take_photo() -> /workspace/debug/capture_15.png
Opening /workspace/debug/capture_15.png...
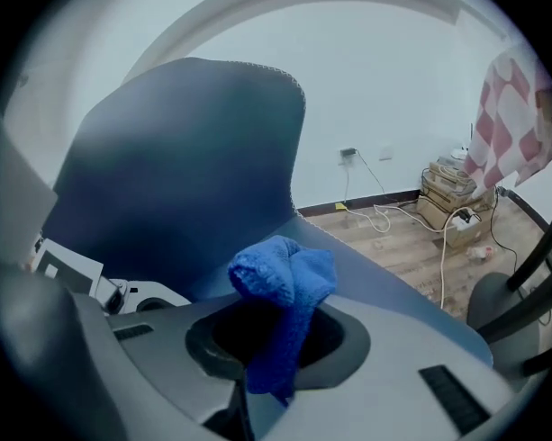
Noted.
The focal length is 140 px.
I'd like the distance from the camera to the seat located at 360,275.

5.8 inches.

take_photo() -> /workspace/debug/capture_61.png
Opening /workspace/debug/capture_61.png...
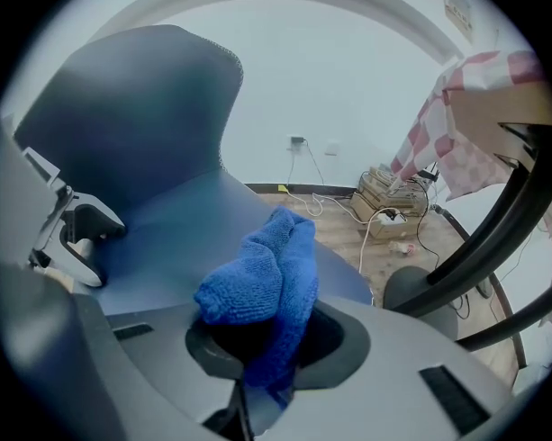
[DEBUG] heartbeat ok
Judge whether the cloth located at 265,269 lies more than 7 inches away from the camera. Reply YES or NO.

NO.

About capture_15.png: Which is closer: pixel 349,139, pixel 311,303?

Pixel 311,303 is the nearer one.

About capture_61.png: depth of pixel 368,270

I'd say 22.7 inches.

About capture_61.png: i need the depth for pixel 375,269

It's roughly 23.0 inches from the lens.

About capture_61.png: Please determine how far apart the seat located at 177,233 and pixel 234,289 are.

roughly 6.1 inches

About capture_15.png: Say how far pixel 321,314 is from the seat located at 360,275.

It's about 4.5 inches.

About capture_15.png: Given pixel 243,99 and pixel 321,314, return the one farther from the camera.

Pixel 243,99 is deeper.

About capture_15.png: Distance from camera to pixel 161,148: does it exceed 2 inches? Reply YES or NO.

YES.

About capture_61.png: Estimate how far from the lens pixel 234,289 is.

It's roughly 2.6 inches from the lens.

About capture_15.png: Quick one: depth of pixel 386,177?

Somewhere near 27.9 inches.

